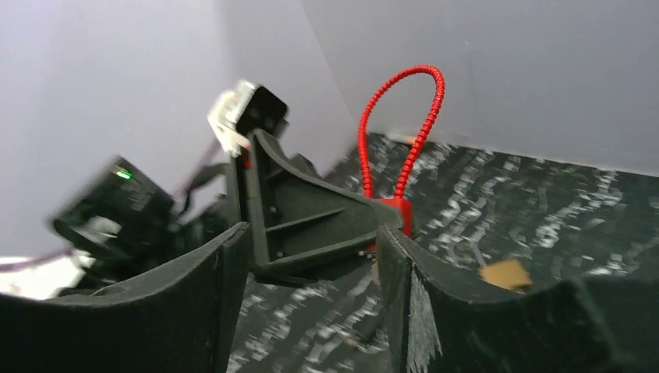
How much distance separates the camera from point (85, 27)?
Approximately 59.1 cm.
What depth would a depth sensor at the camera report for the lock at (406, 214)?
Approximately 19.1 cm.
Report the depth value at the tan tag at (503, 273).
Approximately 50.4 cm.
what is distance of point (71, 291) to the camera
Approximately 26.5 cm.
